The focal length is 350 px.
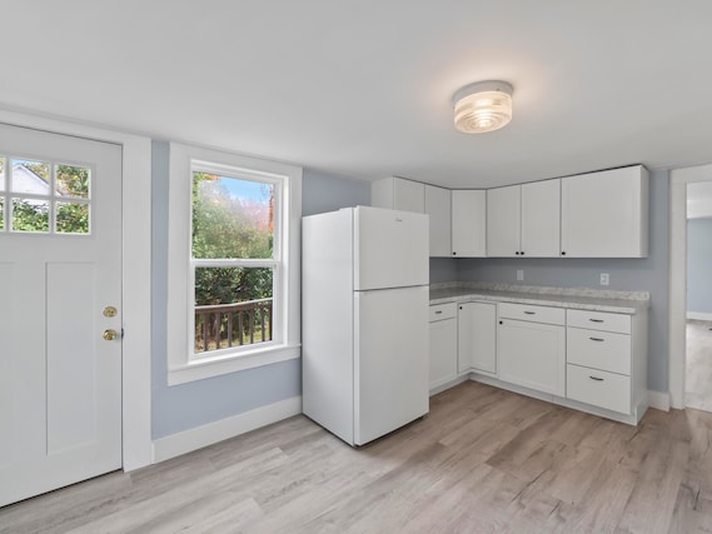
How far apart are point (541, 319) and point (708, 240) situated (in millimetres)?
6372

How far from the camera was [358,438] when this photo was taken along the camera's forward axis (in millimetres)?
2394

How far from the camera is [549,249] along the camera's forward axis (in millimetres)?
3333

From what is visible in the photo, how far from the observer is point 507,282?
13.3 ft

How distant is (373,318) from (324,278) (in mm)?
514

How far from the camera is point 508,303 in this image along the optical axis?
333cm

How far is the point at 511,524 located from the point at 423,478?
0.53 m

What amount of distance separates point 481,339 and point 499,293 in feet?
2.28

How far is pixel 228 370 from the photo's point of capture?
8.61ft

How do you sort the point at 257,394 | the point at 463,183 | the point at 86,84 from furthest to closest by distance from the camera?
the point at 463,183
the point at 257,394
the point at 86,84

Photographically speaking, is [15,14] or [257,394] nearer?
[15,14]

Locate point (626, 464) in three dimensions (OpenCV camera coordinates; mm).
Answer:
(1729, 1263, 2133)

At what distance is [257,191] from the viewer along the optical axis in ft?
9.43

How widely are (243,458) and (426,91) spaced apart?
249 centimetres

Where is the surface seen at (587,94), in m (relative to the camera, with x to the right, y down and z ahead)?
(1.12, -0.83, 1.62)

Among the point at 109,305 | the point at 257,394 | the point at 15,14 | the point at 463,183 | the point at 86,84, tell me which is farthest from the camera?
the point at 463,183

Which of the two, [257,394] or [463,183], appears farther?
[463,183]

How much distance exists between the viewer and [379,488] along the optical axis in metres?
2.00

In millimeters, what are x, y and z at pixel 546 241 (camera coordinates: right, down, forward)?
(1896, -248, 3357)

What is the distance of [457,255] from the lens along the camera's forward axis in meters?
3.83

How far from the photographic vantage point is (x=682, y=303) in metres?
2.87

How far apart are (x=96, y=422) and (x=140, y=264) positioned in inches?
38.9

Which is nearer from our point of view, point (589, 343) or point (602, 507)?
point (602, 507)
